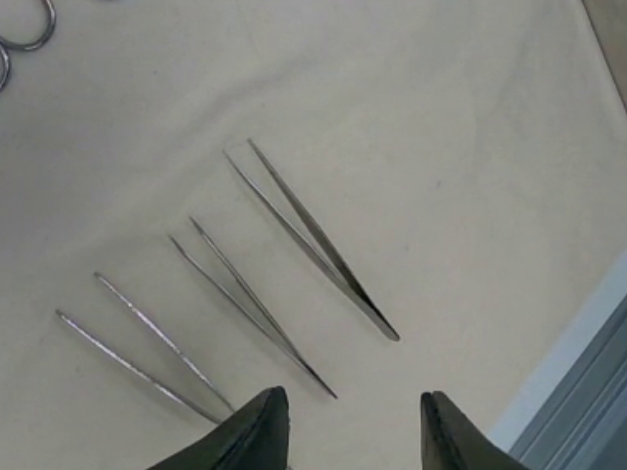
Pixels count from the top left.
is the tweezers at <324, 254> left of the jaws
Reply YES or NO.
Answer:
YES
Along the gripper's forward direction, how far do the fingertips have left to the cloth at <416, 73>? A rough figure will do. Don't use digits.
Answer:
two hundred eleven millimetres
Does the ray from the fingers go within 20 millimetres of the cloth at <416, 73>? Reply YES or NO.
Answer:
NO
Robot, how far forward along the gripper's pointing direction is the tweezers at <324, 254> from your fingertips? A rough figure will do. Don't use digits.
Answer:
one hundred forty-two millimetres
